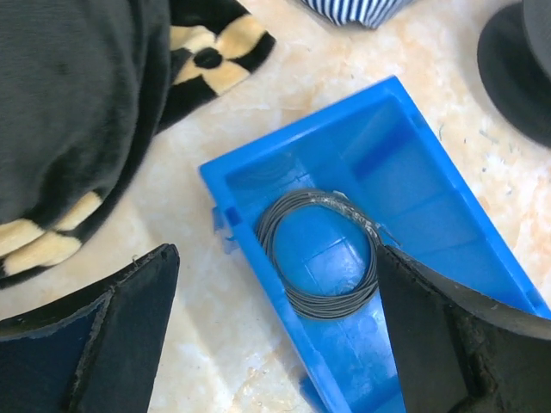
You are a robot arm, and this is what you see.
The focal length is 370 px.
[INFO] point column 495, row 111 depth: 40.0 cm
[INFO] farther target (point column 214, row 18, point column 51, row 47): point column 214, row 18
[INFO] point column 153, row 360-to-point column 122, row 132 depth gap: 15.4 cm
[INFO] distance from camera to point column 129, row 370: 10.1 cm
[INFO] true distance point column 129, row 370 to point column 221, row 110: 28.9 cm
